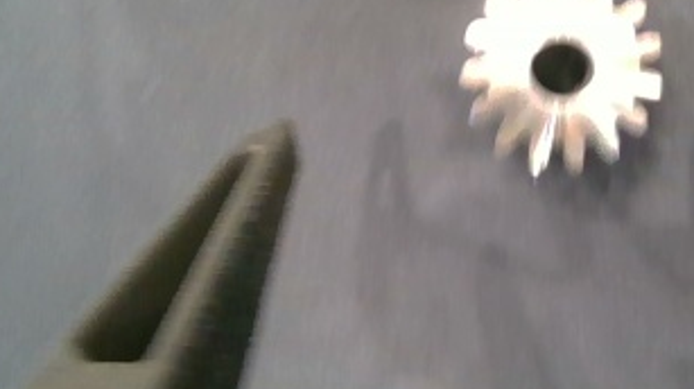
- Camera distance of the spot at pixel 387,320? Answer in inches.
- approximately 9.1 in
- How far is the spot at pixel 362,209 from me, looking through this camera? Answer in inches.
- approximately 8.9 in
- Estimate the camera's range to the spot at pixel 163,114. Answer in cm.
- approximately 23.4 cm
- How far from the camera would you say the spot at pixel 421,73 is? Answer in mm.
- approximately 215 mm
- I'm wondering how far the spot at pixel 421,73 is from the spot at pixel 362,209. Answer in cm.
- approximately 4.5 cm
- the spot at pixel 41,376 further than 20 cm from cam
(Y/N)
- N
